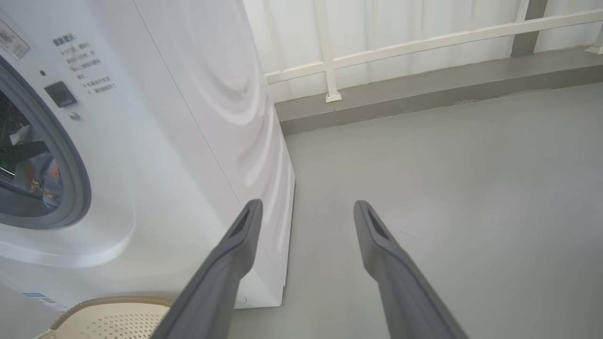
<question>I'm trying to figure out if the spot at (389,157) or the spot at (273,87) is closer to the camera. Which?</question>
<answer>The spot at (389,157)</answer>
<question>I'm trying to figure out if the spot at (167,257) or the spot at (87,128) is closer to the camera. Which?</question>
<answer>The spot at (87,128)</answer>
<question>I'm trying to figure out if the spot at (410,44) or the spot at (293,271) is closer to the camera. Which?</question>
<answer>The spot at (293,271)</answer>
